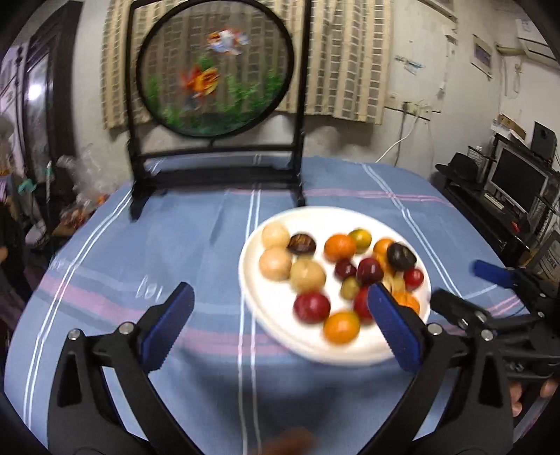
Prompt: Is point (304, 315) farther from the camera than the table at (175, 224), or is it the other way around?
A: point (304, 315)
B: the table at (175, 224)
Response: B

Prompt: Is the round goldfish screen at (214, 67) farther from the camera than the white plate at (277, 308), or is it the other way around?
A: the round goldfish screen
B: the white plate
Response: A

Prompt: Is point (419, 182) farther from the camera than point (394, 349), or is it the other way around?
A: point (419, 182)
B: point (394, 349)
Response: A

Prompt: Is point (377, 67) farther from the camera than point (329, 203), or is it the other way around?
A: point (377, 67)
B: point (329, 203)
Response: A

